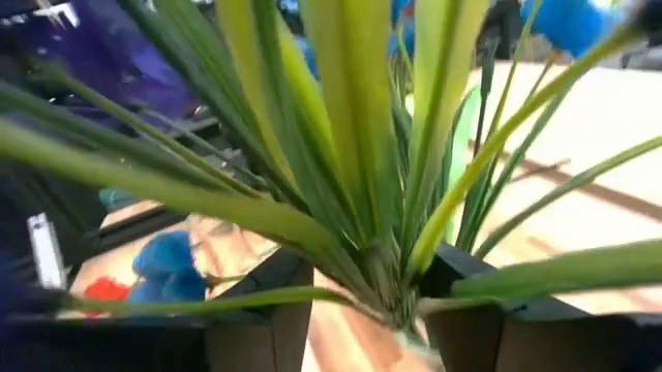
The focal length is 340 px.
Report the depth value at the point at (538, 250).
A. 98 mm
B. 362 mm
C. 189 mm
D. 697 mm
B

does the point at (599, 216) sit closer to the lens than the point at (547, 289) does
A. No
B. Yes
A

Is it the case that the point at (569, 196) is closer to the camera than the point at (33, 184)?
A. Yes
B. No
A

Tell me if the point at (111, 265) is farther away than the point at (209, 267).
A. No
B. Yes
B

